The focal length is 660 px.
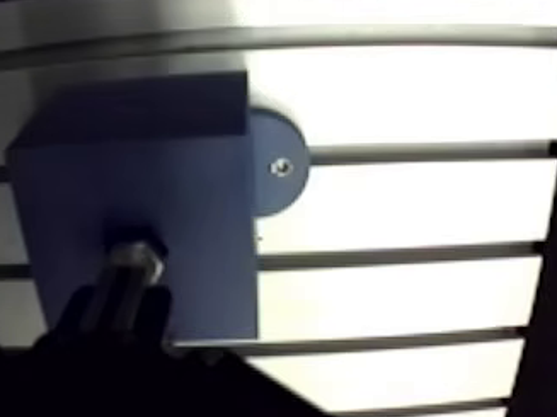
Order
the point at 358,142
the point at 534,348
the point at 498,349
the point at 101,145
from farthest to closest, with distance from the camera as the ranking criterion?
the point at 534,348
the point at 498,349
the point at 358,142
the point at 101,145

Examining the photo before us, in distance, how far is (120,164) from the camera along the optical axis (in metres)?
0.189

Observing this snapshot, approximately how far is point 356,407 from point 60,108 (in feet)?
0.705

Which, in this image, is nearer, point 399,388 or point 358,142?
point 358,142

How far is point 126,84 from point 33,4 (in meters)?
0.050

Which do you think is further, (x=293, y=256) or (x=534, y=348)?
(x=534, y=348)

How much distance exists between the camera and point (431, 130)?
0.858 ft

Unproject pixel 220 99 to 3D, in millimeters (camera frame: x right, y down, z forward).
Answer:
(-19, -36, 215)

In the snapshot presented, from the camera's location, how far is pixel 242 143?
18.7 centimetres

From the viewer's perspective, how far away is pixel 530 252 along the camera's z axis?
295 mm

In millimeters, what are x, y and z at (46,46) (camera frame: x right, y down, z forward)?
(-92, -65, 244)

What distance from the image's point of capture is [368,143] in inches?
10.66

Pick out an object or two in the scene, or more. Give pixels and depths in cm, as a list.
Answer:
- screw (275, 164): 25.5 cm

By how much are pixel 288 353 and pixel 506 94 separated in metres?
0.159

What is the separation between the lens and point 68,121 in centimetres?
20.5

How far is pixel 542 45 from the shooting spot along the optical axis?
250 millimetres

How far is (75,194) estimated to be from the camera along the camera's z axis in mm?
192

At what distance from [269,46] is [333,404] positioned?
18.7cm
